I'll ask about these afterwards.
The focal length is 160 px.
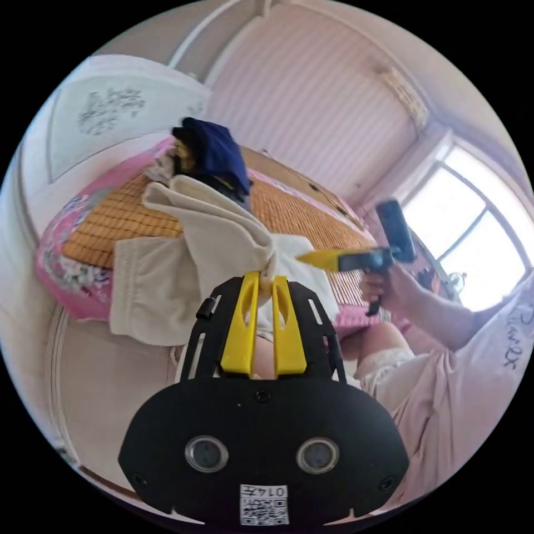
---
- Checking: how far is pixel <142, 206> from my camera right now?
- 41.9 centimetres
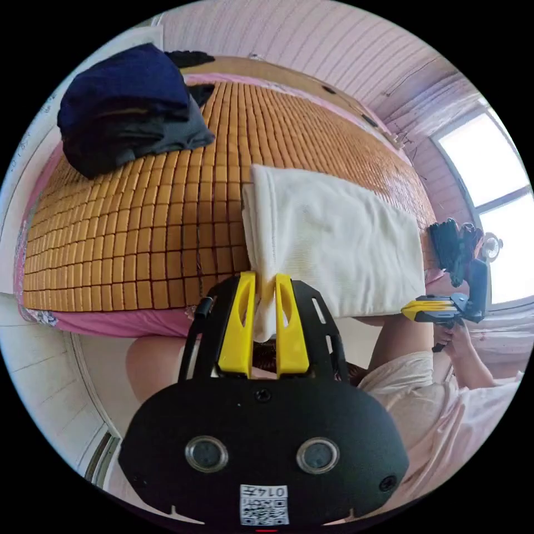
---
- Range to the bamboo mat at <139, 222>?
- 21.0 centimetres
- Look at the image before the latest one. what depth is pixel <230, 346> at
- 6.8 centimetres
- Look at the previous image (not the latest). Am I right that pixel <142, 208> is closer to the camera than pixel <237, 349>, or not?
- no
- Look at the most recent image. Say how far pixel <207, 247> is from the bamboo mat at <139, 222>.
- 13.8 centimetres
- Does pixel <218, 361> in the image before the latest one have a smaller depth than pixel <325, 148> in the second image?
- yes
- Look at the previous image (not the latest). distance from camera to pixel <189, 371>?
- 5.7 centimetres
